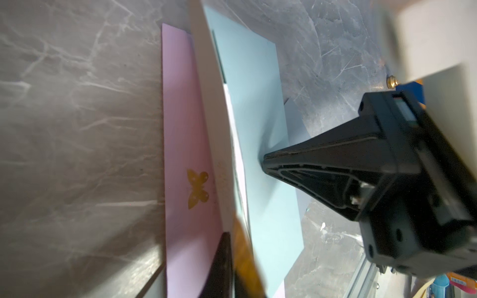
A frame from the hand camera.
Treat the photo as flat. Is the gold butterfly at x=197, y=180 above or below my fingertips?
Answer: Above
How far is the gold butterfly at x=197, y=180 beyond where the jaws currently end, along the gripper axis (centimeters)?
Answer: 3.9 centimeters
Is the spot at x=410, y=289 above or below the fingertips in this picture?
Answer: Below
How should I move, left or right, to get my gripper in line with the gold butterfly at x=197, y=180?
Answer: Left
